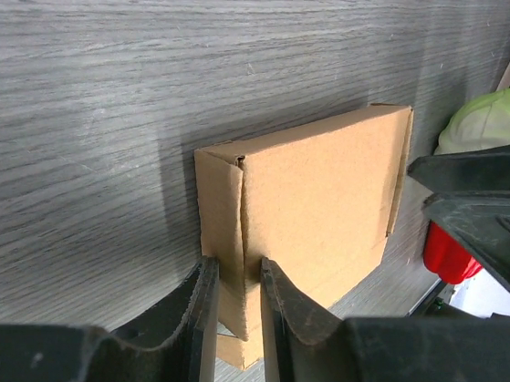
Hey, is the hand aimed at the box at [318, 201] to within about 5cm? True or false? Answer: true
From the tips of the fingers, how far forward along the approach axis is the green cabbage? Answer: About 14.9cm along the axis.
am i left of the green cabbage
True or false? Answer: true
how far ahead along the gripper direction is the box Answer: It's 2.8cm.
